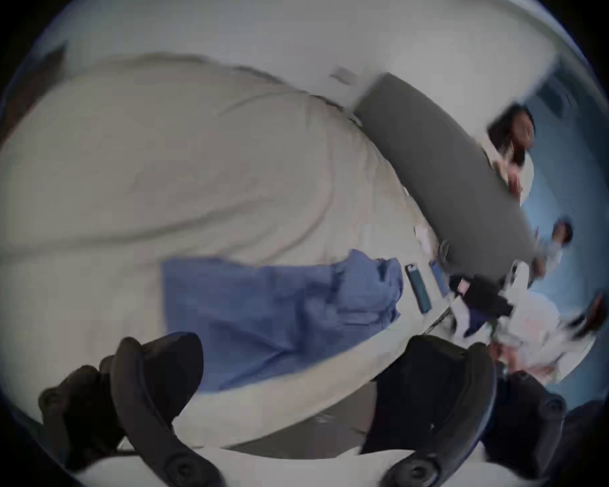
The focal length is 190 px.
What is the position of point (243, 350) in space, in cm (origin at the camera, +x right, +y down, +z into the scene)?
(-7.3, 12.9, 19.8)

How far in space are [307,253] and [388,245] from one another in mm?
311

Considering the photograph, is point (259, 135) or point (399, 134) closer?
point (259, 135)

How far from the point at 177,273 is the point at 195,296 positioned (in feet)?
0.125

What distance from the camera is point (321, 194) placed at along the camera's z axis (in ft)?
1.491

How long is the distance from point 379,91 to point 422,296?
1424mm

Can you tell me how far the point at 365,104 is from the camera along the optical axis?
116.6 cm

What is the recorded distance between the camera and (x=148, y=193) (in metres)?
0.222

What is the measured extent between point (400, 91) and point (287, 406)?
159.7cm

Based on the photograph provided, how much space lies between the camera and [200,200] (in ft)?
0.889

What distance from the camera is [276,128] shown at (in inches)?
20.30

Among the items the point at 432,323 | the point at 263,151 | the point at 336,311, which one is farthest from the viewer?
the point at 432,323

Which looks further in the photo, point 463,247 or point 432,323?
point 463,247

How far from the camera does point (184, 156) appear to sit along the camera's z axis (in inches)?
11.43

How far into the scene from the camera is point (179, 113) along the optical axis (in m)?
0.333

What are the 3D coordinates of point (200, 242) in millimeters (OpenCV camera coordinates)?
(-146, -1, 242)

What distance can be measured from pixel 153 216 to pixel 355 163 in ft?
2.287

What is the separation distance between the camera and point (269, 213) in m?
0.338

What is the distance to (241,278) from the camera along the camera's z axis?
0.804 feet

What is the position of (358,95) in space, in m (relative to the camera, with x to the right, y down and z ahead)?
(0.427, -1.167, 1.164)

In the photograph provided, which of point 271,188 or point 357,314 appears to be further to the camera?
point 271,188

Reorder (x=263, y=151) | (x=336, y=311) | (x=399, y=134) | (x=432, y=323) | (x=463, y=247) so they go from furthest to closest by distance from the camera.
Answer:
(x=399, y=134)
(x=463, y=247)
(x=432, y=323)
(x=263, y=151)
(x=336, y=311)

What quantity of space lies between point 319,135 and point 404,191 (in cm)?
57.6
